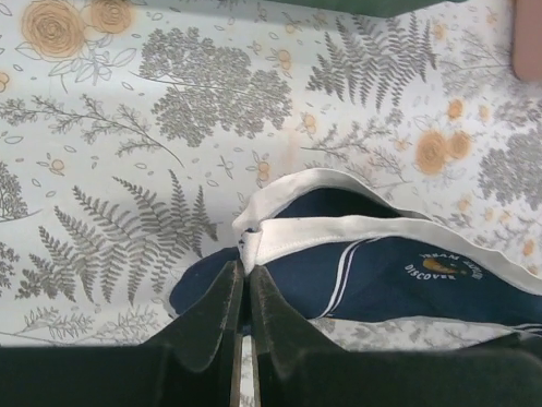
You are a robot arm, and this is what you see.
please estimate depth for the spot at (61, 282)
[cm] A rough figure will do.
31 cm
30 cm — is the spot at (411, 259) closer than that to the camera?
Yes
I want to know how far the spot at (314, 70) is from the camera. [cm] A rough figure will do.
38 cm
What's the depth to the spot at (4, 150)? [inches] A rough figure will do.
11 in
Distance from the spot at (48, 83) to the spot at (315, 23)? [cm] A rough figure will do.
23 cm
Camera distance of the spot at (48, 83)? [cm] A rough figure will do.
29 cm
